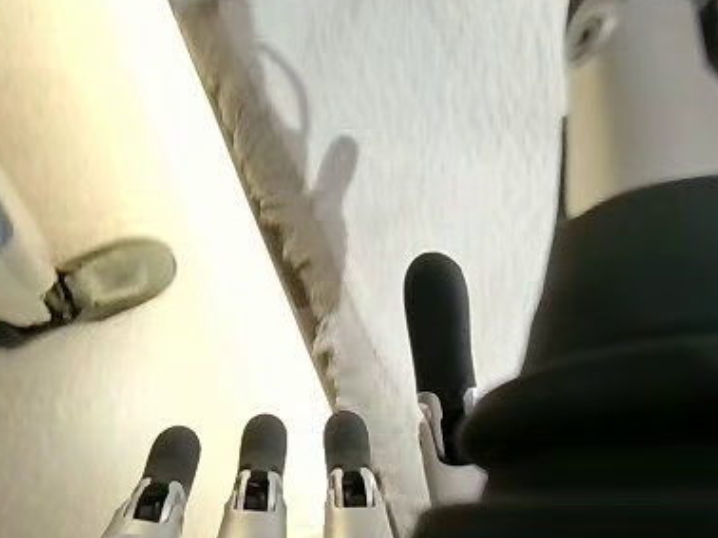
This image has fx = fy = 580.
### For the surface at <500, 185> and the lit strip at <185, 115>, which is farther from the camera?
the lit strip at <185, 115>

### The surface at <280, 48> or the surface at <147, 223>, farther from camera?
the surface at <147, 223>

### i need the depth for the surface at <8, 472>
0.571 meters

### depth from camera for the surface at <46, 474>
0.578 meters

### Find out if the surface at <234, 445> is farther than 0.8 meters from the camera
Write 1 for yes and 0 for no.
0

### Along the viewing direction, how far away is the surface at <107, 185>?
0.612 meters

